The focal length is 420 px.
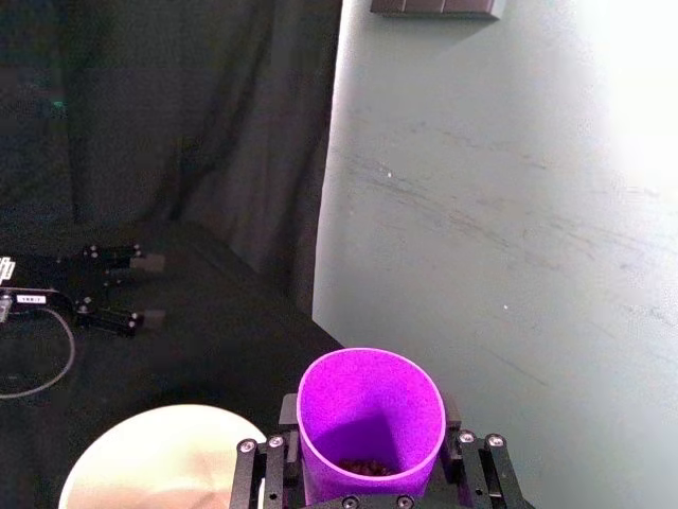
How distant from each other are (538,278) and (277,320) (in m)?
0.41

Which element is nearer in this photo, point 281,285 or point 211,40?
point 211,40

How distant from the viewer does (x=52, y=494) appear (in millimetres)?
322

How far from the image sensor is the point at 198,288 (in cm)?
65.3

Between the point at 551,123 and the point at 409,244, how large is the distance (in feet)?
1.10

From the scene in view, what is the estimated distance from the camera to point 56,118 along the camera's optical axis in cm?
70.5

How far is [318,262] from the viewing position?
3.530ft

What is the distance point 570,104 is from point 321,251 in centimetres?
63.3

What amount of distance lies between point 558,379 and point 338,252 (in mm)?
538

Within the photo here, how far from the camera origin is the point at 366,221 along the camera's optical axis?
0.93m

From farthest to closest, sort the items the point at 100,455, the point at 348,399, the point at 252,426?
the point at 252,426 > the point at 100,455 > the point at 348,399

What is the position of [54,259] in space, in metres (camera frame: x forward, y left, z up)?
(0.396, 0.272, -0.004)

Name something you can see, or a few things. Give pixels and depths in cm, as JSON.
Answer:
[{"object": "cup", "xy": [370, 407], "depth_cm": 16.6}]

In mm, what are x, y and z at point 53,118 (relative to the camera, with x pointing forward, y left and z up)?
(703, 484, 233)

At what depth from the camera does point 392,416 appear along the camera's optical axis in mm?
164

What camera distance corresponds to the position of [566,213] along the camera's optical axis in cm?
61.6

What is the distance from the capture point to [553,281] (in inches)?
25.24

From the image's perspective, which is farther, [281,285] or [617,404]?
[281,285]
